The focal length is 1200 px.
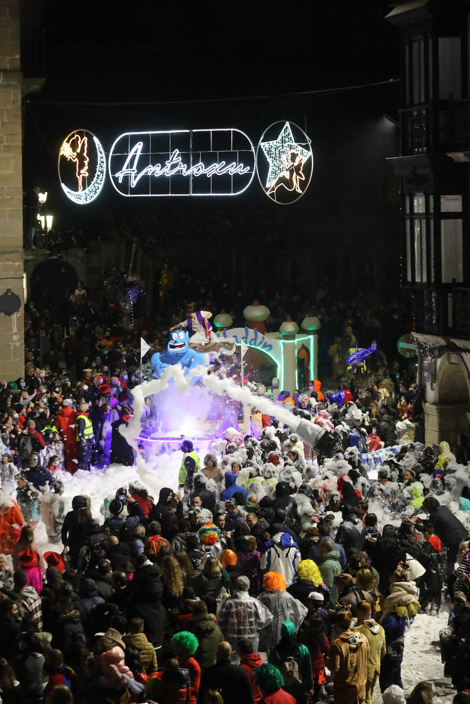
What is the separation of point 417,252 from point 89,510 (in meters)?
10.4

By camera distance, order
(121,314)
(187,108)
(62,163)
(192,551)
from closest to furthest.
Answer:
(192,551) < (62,163) < (121,314) < (187,108)

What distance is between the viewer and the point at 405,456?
1864 cm

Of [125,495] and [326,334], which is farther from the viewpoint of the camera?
[326,334]

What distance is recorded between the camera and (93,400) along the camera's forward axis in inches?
867

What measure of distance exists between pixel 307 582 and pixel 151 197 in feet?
86.8

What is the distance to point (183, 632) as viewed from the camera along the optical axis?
10133 mm

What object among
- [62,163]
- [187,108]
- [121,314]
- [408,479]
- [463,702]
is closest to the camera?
[463,702]

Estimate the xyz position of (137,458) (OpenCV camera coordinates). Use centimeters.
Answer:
(-169, 185, 2077)

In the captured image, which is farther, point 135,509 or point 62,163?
point 62,163

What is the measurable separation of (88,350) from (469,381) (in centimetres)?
1043

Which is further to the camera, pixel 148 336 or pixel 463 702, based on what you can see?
pixel 148 336

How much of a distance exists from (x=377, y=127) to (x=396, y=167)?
1490 cm

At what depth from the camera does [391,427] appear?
72.4 ft

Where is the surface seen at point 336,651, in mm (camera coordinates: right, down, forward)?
(866, 2568, 10266)

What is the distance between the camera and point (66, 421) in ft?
67.8

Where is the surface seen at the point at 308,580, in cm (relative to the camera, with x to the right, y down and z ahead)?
(73, 228, 1195)

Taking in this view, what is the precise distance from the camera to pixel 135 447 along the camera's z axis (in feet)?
68.9

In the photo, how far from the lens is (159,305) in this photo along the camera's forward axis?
32.0 meters

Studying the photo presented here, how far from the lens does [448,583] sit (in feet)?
45.5

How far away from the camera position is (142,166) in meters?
37.9

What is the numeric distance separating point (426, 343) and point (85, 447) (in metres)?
6.58

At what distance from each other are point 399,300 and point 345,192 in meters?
6.88
